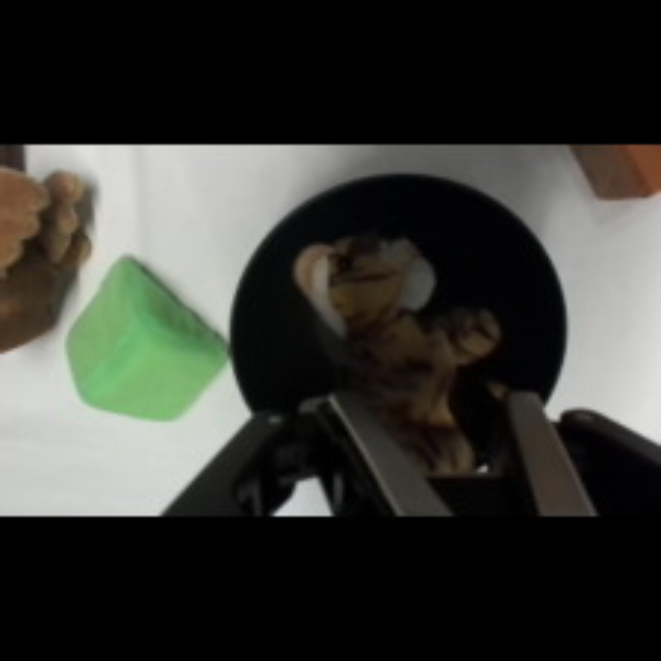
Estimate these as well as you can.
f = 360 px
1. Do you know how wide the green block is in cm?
roughly 9.7 cm
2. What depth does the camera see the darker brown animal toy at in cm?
roughly 22.4 cm
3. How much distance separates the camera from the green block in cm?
roughly 21.4 cm
